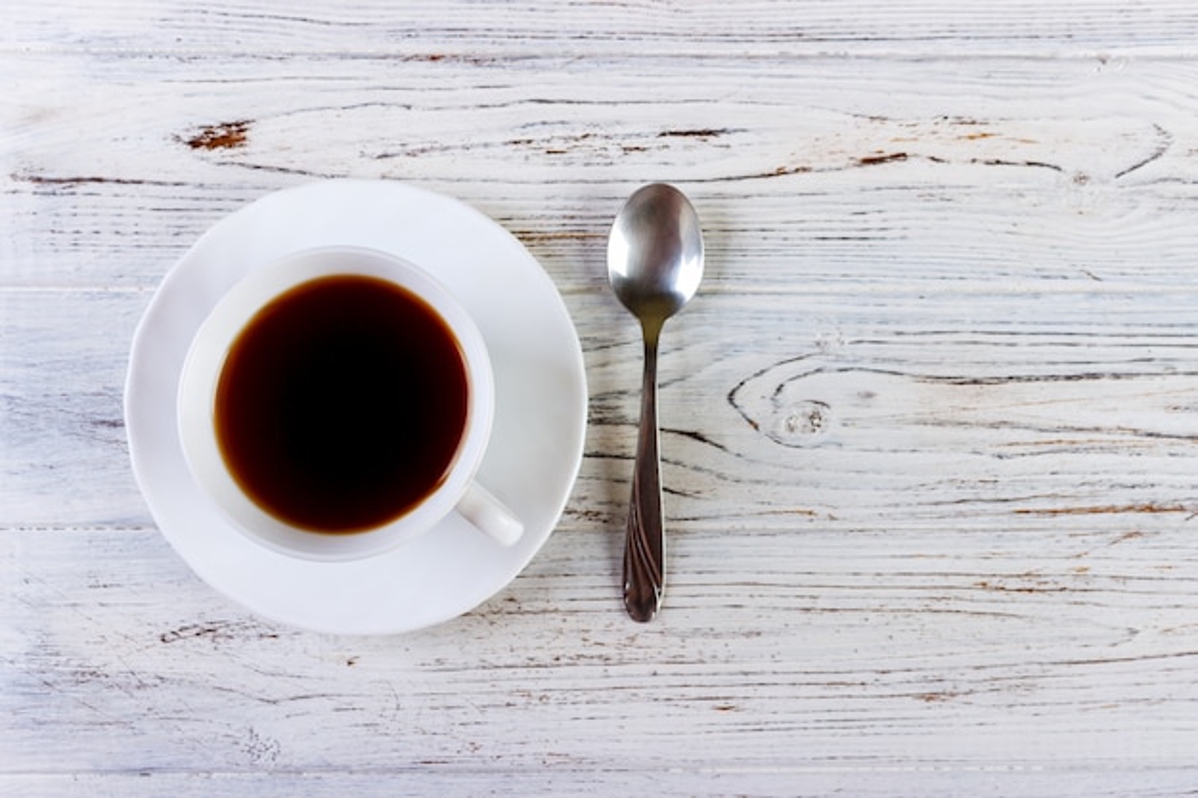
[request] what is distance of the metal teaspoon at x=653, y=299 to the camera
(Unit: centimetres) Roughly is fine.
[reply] 56 cm
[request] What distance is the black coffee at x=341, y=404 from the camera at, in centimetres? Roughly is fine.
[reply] 53 cm
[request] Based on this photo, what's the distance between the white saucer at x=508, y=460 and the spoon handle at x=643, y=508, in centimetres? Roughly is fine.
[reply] 5 cm
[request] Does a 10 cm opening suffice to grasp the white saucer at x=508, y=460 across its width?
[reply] No
